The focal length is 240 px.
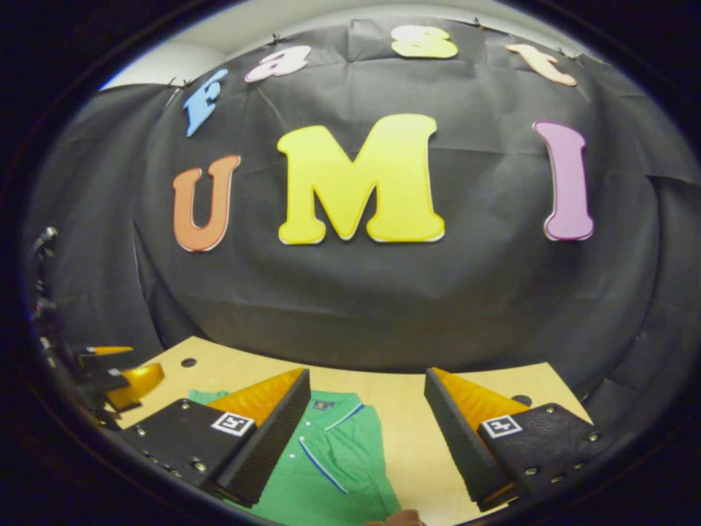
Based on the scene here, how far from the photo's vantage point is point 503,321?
1.387 ft

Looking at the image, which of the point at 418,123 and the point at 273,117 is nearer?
the point at 418,123

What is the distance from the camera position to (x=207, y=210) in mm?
594

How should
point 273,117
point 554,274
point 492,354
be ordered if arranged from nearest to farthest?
point 554,274, point 492,354, point 273,117

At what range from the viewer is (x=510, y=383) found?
37.2 centimetres

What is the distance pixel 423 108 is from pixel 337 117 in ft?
0.670

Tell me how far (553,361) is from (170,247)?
1266 millimetres

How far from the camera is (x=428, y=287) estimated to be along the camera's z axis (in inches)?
17.58

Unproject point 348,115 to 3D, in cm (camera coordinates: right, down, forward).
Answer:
(-1.3, -39.7, 45.7)

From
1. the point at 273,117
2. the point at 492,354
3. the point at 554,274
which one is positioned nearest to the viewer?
the point at 554,274

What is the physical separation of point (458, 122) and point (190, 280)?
0.891 m

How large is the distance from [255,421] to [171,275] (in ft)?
2.794

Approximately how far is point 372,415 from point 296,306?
318 mm

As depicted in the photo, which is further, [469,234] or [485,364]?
[485,364]

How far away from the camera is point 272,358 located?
58.7 cm

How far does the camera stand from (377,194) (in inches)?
18.02

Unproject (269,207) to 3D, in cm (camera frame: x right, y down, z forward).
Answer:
(-19.6, -15.3, 53.2)

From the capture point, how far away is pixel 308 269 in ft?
1.683

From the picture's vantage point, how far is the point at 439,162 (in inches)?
16.33

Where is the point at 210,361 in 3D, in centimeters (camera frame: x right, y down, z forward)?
(-41.0, 31.5, 53.1)

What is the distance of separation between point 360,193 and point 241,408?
0.461 m

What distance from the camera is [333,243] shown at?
0.496 m
